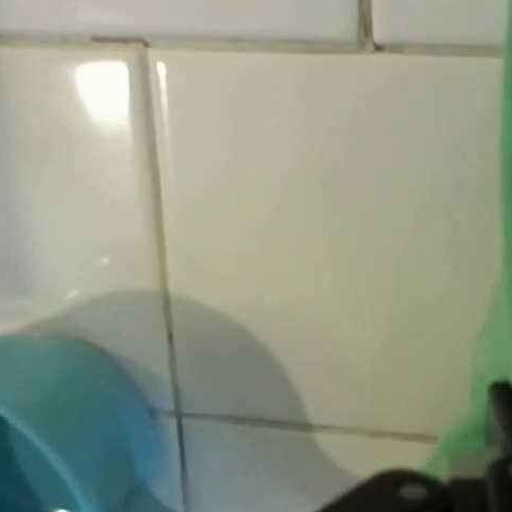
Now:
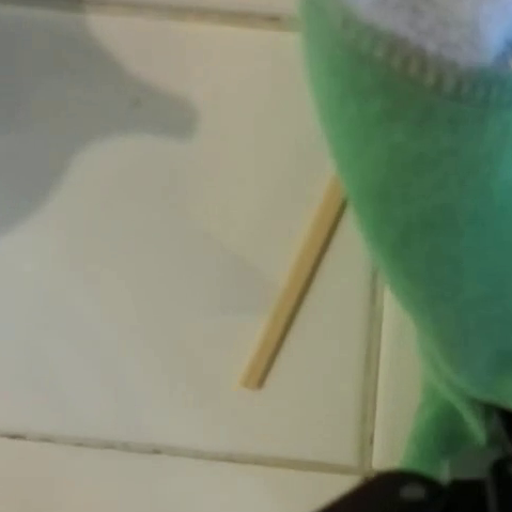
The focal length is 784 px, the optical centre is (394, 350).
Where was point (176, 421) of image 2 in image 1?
out of view
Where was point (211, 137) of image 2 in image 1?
hidden
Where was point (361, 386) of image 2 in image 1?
out of view
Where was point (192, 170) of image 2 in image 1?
out of view
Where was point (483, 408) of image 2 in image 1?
moved
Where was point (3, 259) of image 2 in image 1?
out of view
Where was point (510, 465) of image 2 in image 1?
on the gripper
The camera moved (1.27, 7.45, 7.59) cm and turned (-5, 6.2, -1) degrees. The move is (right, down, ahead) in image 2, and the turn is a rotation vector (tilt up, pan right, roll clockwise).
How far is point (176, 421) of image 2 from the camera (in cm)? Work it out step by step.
In image 1: out of view, so can't triangulate
Depth ≈ 21.1 cm
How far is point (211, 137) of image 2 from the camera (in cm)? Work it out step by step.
In image 1: hidden, so can't triangulate
Depth ≈ 17.6 cm
